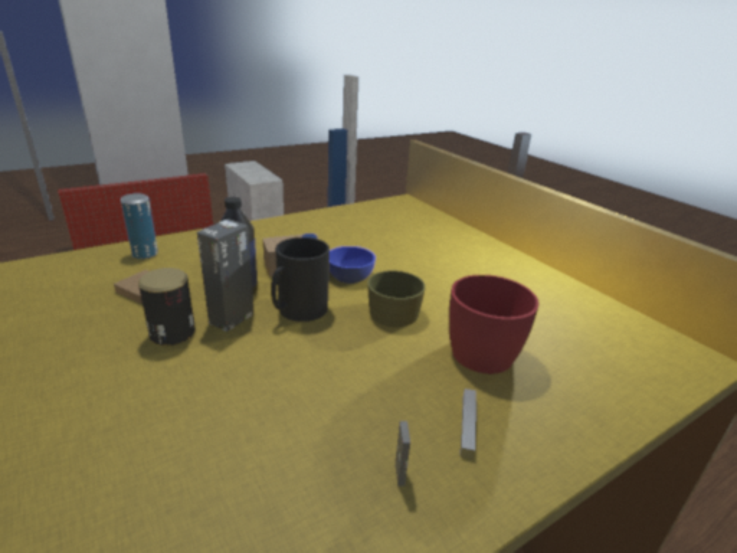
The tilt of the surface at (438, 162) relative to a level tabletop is 90 deg.
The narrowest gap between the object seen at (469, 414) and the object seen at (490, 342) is 6 cm.
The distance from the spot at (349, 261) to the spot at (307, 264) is 25 cm.
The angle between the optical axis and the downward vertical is 61 deg.
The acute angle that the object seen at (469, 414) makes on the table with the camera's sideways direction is 78 deg.
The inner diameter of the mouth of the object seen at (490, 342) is 13 cm.
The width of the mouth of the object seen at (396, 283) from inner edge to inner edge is 10 cm.
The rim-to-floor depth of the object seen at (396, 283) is 6 cm.
